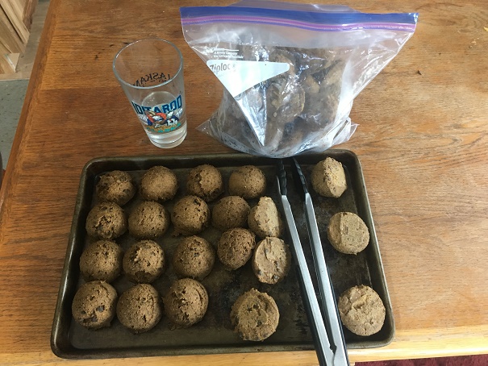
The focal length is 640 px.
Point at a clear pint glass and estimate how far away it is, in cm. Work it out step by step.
Pixel: (155, 88)
Opposite edges: (139, 40), (173, 147)
Apparent span = sqrt((173 - 139)**2 + (147 - 40)**2) = 112 px
True span ~ 15.0 cm
Distance from the camera = focal length * true span / apparent span = 640 * 15.0 / 112 = 85.7 cm
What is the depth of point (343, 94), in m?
0.82
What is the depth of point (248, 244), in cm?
79.4
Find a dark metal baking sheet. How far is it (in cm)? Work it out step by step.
Pixel: (220, 278)
Opposite edges: (58, 295), (377, 247)
Apparent span = sqrt((377 - 58)**2 + (295 - 247)**2) = 323 px
True span ~ 39.5 cm
Distance from the camera = focal length * true span / apparent span = 640 * 39.5 / 323 = 78.3 cm
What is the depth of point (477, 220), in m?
0.85
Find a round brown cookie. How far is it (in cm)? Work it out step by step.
Pixel: (255, 315)
Opposite edges: (252, 289), (256, 340)
Apparent span = sqrt((256 - 252)**2 + (340 - 289)**2) = 51 px
True span ~ 6.0 cm
Distance from the camera = focal length * true span / apparent span = 640 * 6.0 / 51 = 75.3 cm
